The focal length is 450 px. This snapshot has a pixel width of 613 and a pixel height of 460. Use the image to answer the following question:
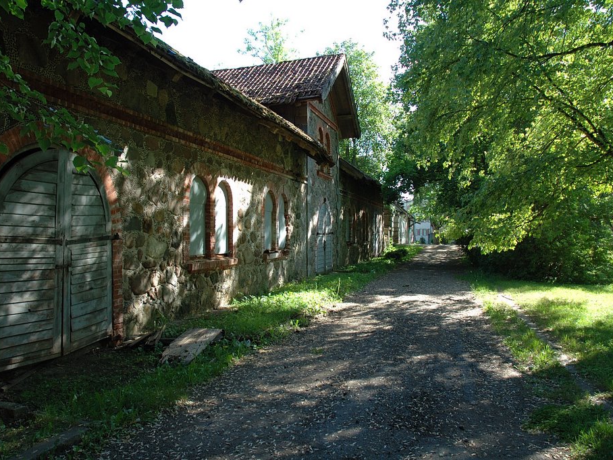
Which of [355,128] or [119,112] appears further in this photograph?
[355,128]

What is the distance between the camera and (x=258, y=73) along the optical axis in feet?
50.3

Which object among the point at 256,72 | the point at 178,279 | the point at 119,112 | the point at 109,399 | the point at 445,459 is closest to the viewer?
the point at 445,459

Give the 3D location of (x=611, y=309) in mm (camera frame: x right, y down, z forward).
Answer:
(5830, 1521, 8839)

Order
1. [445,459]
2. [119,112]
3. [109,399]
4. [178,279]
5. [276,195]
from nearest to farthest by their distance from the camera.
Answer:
[445,459] → [109,399] → [119,112] → [178,279] → [276,195]

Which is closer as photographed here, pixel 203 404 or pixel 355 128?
pixel 203 404

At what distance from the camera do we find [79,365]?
5057mm

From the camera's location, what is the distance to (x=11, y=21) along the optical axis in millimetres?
4557

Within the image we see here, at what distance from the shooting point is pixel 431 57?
777 cm

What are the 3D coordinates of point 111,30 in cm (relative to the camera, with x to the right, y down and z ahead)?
(-237, -241, 545)

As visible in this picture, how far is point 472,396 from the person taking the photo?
4.63 m

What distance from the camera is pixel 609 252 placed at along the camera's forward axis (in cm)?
1440

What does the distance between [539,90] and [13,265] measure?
23.6 feet

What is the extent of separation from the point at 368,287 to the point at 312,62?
7835mm

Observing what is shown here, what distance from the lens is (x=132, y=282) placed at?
643cm

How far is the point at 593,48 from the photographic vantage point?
7147mm

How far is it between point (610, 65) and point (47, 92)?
7869 mm

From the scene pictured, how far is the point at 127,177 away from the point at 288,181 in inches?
260

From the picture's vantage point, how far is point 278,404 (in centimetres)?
443

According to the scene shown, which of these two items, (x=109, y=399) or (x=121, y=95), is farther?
(x=121, y=95)

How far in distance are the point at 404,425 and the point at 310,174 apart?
11128 mm

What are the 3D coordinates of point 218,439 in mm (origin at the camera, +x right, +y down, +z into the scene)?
(-721, 1709, 3698)

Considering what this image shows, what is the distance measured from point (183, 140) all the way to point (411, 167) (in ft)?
54.9
